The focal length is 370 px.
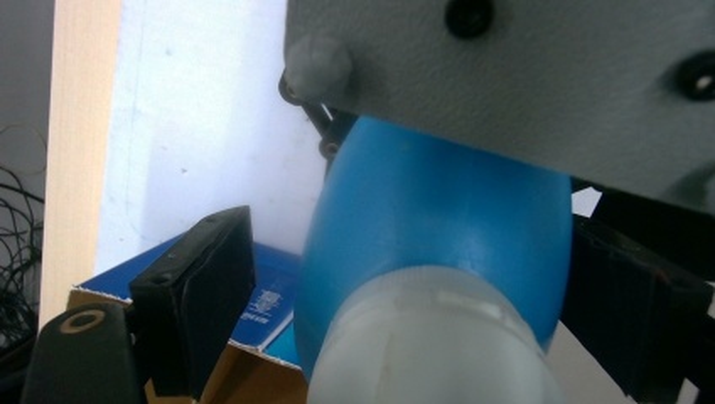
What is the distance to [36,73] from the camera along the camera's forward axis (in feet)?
3.608

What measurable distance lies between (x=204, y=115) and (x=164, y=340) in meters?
0.356

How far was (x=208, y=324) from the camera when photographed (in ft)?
0.247

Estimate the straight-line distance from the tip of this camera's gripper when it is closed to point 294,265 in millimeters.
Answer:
280

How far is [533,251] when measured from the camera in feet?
0.234

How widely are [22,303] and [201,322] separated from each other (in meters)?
1.745

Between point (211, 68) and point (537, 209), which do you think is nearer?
point (537, 209)

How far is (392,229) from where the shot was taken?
7.0 cm

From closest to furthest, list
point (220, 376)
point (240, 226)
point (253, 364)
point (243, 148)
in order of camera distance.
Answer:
point (240, 226) → point (220, 376) → point (253, 364) → point (243, 148)

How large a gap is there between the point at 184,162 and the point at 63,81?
170 mm

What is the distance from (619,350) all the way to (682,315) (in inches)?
0.61

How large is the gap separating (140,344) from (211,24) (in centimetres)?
36.7

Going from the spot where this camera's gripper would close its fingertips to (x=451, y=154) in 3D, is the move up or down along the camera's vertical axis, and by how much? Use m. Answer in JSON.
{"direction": "up", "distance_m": 0.017}

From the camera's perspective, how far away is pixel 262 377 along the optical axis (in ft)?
1.134

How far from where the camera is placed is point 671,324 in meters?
0.064

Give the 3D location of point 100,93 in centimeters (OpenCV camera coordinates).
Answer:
(-28.5, -12.1, 40.1)

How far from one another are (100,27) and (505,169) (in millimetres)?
469

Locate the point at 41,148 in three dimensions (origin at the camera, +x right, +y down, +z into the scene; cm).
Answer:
(-101.2, -17.2, 115.9)

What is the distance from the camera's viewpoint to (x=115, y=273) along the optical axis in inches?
11.20

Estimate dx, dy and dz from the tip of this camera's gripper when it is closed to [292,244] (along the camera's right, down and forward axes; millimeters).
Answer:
(-81, 39, 289)

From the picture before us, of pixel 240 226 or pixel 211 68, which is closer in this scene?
pixel 240 226

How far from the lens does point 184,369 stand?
6.9 centimetres

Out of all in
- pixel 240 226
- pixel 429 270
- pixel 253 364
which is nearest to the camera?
pixel 429 270

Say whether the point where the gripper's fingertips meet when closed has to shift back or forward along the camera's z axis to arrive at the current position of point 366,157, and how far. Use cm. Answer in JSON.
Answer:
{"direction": "back", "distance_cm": 3.6}

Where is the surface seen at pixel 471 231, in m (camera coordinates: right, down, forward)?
(0.021, 0.005, 0.068)

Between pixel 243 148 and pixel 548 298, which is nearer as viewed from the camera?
pixel 548 298

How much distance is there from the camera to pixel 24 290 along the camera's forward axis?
1297mm
